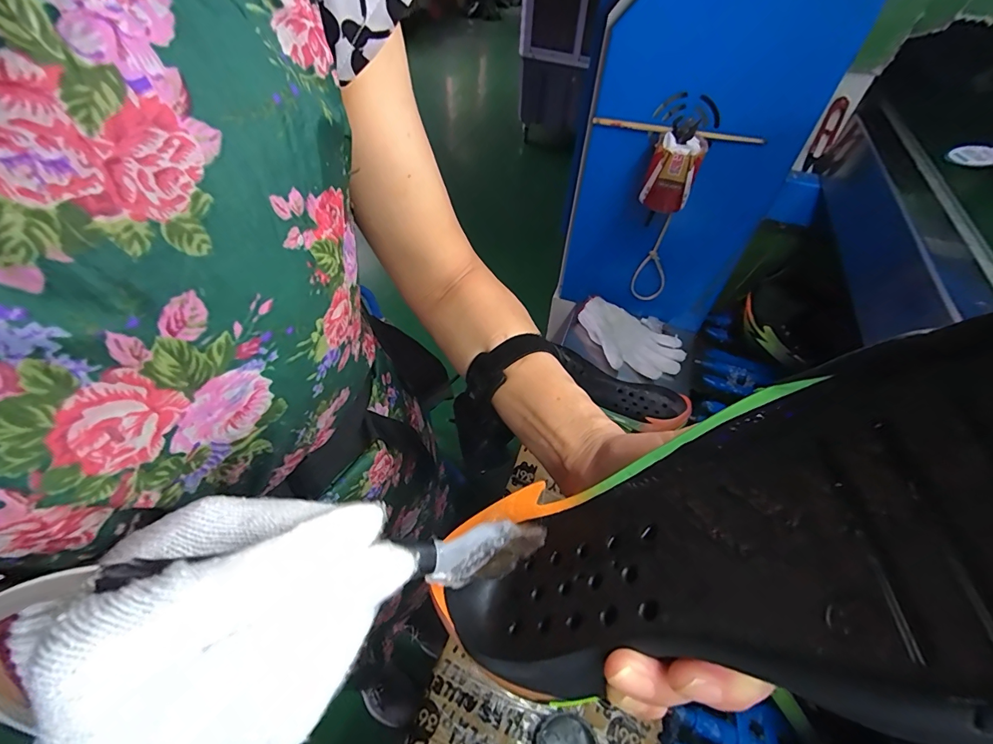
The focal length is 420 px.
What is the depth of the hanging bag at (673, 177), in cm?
59.6
